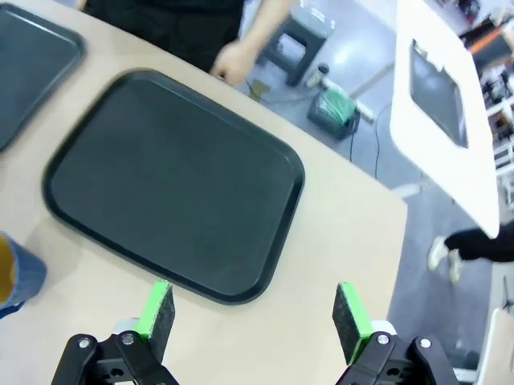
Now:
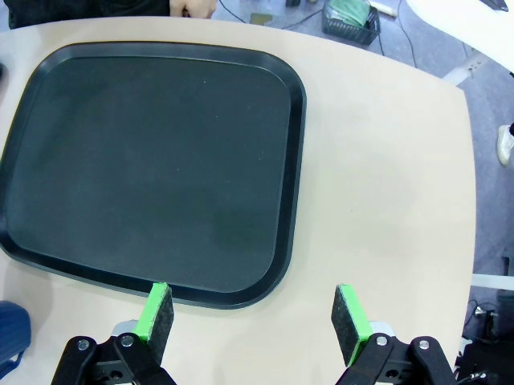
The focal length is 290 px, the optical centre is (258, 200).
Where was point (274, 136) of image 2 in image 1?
[277, 201]
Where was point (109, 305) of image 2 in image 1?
[130, 280]
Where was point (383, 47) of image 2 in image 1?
[353, 146]
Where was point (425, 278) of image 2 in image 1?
hidden
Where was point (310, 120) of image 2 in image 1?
[301, 197]
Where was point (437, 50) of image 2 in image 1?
[399, 160]
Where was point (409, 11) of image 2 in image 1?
[387, 119]
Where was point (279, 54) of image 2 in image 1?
[294, 145]
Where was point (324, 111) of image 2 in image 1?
[311, 194]
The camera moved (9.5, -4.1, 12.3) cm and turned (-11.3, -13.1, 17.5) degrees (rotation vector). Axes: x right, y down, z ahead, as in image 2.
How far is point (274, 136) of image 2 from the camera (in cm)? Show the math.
Same point in image 1: (277, 201)
Lens distortion: small
Without the rotation = (277, 201) rotated by (11.3, 13.1, -17.5) degrees = (336, 126)
Disparity in x = 336 - 274 = 62 px
Pixels from centre = 336 - 258 = 78 px
Depth = (focal length × move right - pixels from centre × move ahead) / disparity = (290 × 9.5 - 78 × 12.3) / 62 = (2755 - 959.4) / 62 = 1795.6 / 62 = 29.0 cm
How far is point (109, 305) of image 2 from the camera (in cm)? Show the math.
Same point in image 1: (130, 280)
Lens distortion: too large to triangulate
Depth by eye ≈ 25.1 cm
